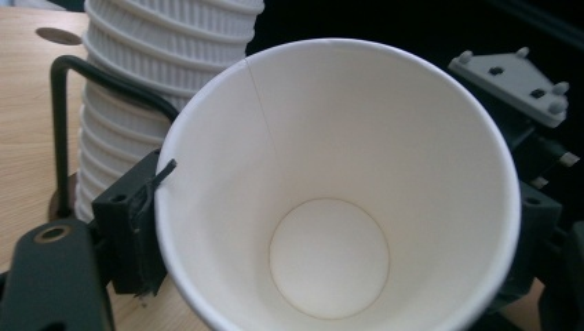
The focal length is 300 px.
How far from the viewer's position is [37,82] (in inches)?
12.19

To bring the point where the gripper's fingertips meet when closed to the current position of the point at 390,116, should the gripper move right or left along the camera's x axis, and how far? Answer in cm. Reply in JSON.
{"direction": "right", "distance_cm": 2.2}

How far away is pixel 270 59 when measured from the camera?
0.09m

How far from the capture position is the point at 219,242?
0.299ft

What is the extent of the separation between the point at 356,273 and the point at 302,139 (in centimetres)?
5.9

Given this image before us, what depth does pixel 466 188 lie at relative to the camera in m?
0.08

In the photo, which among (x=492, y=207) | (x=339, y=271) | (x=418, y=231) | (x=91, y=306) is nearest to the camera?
(x=91, y=306)

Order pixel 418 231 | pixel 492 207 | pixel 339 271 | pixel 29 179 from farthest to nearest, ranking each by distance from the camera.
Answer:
pixel 29 179 → pixel 339 271 → pixel 418 231 → pixel 492 207

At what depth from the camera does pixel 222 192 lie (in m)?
0.10

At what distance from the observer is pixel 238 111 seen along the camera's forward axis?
95 mm

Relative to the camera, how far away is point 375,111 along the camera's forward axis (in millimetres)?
99

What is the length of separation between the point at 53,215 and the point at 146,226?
0.18m

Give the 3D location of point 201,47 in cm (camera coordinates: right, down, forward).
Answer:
(-4.1, -5.4, 13.6)

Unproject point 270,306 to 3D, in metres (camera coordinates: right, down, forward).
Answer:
(-0.007, 0.044, 0.092)

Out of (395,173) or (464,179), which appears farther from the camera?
(395,173)

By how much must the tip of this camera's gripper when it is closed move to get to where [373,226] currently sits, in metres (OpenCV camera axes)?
(0.026, 0.025, 0.019)

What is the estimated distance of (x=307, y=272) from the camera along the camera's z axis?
0.13m

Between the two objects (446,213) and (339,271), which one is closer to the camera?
(446,213)

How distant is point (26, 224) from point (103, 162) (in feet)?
0.29

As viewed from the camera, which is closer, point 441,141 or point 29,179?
point 441,141

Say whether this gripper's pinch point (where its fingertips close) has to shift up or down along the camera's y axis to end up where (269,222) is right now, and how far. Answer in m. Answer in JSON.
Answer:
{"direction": "down", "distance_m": 0.023}

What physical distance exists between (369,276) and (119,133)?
140 mm

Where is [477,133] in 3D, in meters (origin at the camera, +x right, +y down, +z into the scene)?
(0.048, -0.008, 0.076)

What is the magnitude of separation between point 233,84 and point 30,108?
0.971ft

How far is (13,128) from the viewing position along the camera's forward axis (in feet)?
0.82

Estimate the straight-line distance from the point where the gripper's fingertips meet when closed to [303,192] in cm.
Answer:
3.1
